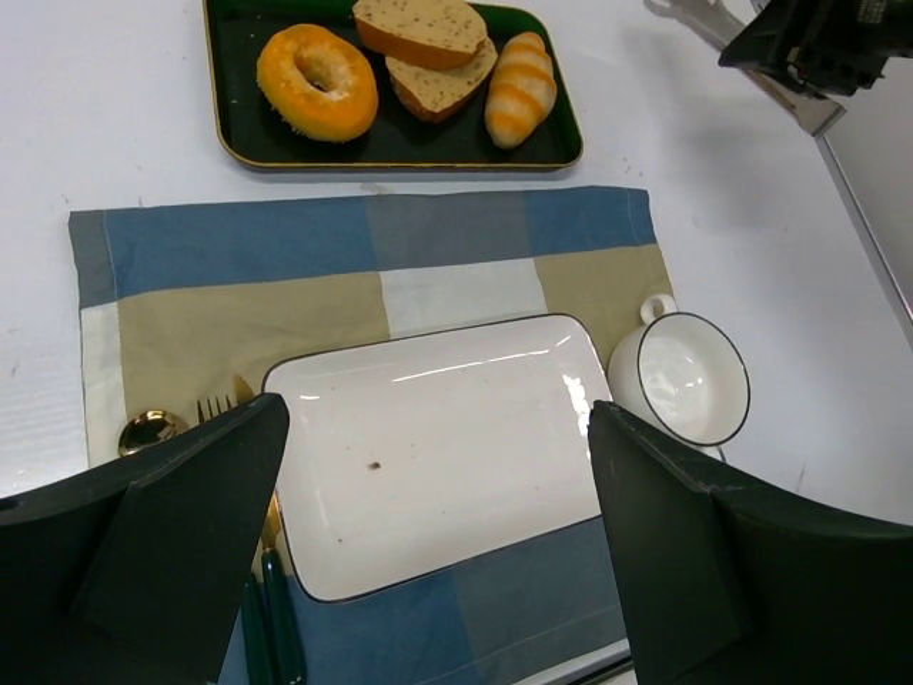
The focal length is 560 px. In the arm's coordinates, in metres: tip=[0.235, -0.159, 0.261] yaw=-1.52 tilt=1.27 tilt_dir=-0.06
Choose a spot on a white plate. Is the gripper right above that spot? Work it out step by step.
White plate: pixel (438, 453)
Where the gripper would land: (323, 499)
Error right in the picture: about 0.076 m
Error up in the picture: about 0.034 m
Picture right, in the arm's axes = (cos(yaw), sin(yaw)) = (cos(-1.52), sin(-1.52)) = (0.051, -0.999)
Picture up, in the arm's axes = (-sin(yaw), cos(yaw)) = (0.999, 0.051)
Move = error right * picture right + error up * picture up = 0.076 * (0.051, -0.999) + 0.034 * (0.999, 0.051) = (0.038, -0.074) m
Target = tip + move = (0.235, -0.159) + (0.038, -0.074) = (0.273, -0.233) m
Length of the move = sqrt(0.038^2 + (-0.074)^2) = 0.083 m
Lined up (within 0.02 m)? 0.083 >= 0.02, so no
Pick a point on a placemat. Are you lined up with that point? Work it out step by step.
Placemat: pixel (201, 293)
Where the gripper would land: (323, 499)
Error right in the picture: about -0.093 m
Error up in the picture: about 0.129 m
Picture right, in the arm's axes = (cos(yaw), sin(yaw)) = (cos(-1.52), sin(-1.52)) = (0.051, -0.999)
Picture up, in the arm's axes = (-sin(yaw), cos(yaw)) = (0.999, 0.051)
Move = error right * picture right + error up * picture up = -0.093 * (0.051, -0.999) + 0.129 * (0.999, 0.051) = (0.124, 0.099) m
Target = tip + move = (0.235, -0.159) + (0.124, 0.099) = (0.359, -0.060) m
Length of the move = sqrt(0.124^2 + 0.099^2) = 0.159 m
Lined up (within 0.02 m)? 0.159 >= 0.02, so no
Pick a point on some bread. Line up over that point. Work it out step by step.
Bread: pixel (432, 34)
Where the gripper would land: (323, 499)
Error right in the picture: about 0.047 m
Error up in the picture: about 0.365 m
Picture right, in the arm's axes = (cos(yaw), sin(yaw)) = (cos(-1.52), sin(-1.52)) = (0.051, -0.999)
Picture up, in the arm's axes = (-sin(yaw), cos(yaw)) = (0.999, 0.051)
Move = error right * picture right + error up * picture up = 0.047 * (0.051, -0.999) + 0.365 * (0.999, 0.051) = (0.367, -0.028) m
Target = tip + move = (0.235, -0.159) + (0.367, -0.028) = (0.602, -0.187) m
Length of the move = sqrt(0.367^2 + (-0.028)^2) = 0.368 m
Already lined up (within 0.02 m)? 0.368 >= 0.02, so no
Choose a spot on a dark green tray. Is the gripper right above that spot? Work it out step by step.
Dark green tray: pixel (258, 139)
Where the gripper would land: (323, 499)
Error right in the picture: about -0.075 m
Error up in the picture: about 0.266 m
Picture right, in the arm's axes = (cos(yaw), sin(yaw)) = (cos(-1.52), sin(-1.52)) = (0.051, -0.999)
Picture up, in the arm's axes = (-sin(yaw), cos(yaw)) = (0.999, 0.051)
Move = error right * picture right + error up * picture up = -0.075 * (0.051, -0.999) + 0.266 * (0.999, 0.051) = (0.262, 0.088) m
Target = tip + move = (0.235, -0.159) + (0.262, 0.088) = (0.497, -0.071) m
Length of the move = sqrt(0.262^2 + 0.088^2) = 0.276 m
Lined up (within 0.02 m)? 0.276 >= 0.02, so no
